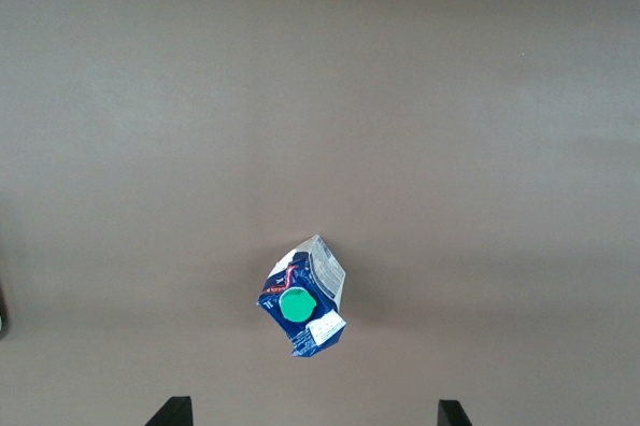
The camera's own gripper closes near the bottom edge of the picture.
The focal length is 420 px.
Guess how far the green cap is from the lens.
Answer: Depth: 15.7 inches.
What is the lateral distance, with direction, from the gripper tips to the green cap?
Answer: It's 1.3 inches to the left.
